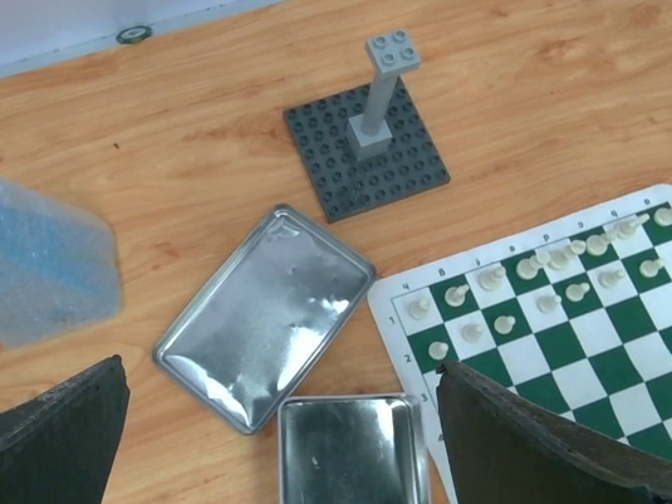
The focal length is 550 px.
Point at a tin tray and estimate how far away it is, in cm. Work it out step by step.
Position in the image: (245, 339)
Endpoints: (199, 398), (331, 234)
Apparent size = sqrt((331 - 199)**2 + (398 - 234)**2) = 211 px
Real size ~ 19.3 cm
Depth = focal length * real size / apparent size = 550 * 19.3 / 211 = 50.3 cm
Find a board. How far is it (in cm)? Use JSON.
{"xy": [648, 361], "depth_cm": 48.9}
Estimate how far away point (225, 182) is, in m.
0.534
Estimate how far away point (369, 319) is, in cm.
49.9
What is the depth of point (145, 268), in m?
0.510
